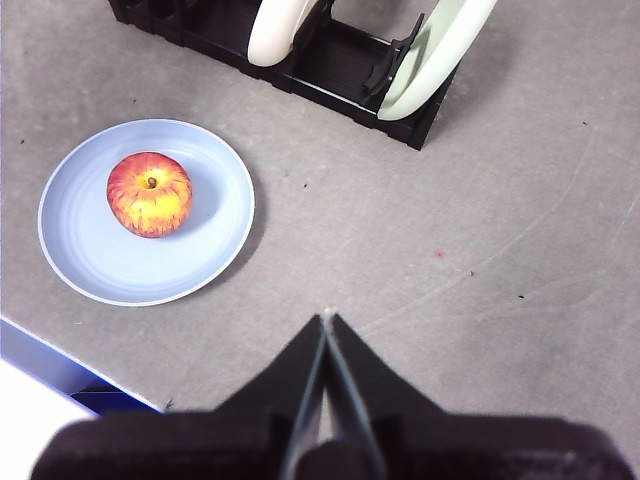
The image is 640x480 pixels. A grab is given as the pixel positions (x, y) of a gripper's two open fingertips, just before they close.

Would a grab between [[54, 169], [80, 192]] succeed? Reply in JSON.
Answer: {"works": true}

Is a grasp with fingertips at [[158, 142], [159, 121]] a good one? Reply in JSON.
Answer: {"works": true}

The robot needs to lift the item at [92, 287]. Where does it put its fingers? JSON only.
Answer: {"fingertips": [[45, 270], [85, 248]]}

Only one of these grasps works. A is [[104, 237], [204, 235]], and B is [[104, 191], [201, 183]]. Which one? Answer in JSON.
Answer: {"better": "B", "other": "slips"}

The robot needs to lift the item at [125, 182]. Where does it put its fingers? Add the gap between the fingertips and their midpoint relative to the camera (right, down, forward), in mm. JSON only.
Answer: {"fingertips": [[107, 221], [198, 175]], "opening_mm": 90, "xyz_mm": [-161, -38, 419]}

